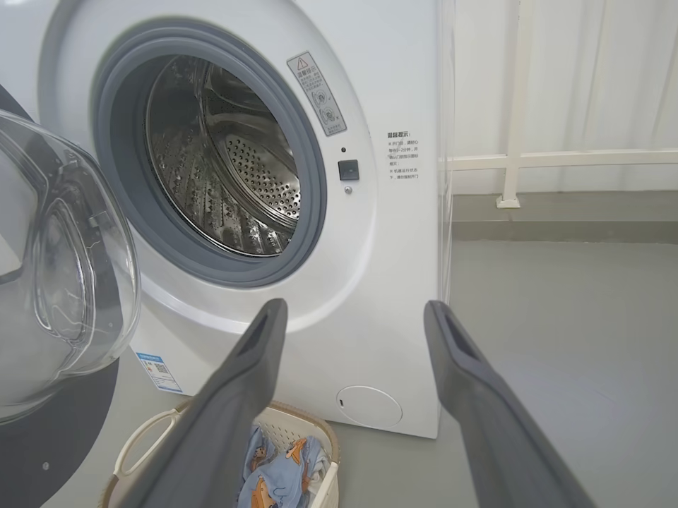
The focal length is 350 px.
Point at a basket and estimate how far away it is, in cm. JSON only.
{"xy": [287, 424], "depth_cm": 50.0}
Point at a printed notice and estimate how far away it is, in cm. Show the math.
Location: (303, 65)
Edges: (297, 56), (339, 132)
Apparent size = √((339 - 297)² + (132 - 56)²) = 87 px
Real size ≈ 7.9 cm
Distance = focal length · real size / apparent size = 350 · 7.9 / 87 = 31.8 cm
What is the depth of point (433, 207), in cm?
34.6
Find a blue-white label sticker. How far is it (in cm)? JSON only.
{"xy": [152, 362], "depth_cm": 65.7}
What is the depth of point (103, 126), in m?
0.434
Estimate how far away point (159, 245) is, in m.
0.503
